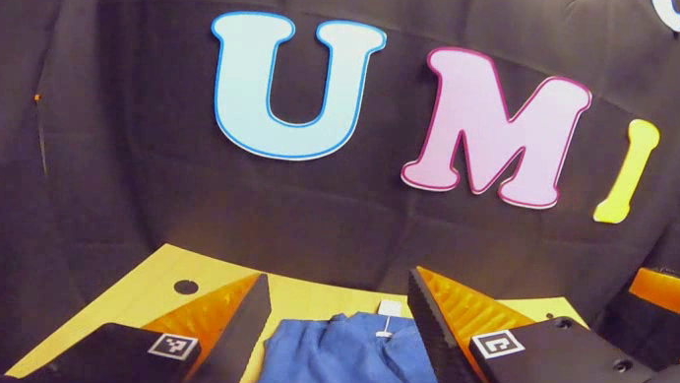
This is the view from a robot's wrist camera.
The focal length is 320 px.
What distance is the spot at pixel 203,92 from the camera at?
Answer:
About 59.5 centimeters.
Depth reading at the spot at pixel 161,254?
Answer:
About 74.1 centimeters.
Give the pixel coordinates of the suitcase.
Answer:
I don't see a suitcase.
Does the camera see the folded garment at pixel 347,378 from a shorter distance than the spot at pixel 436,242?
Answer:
Yes.
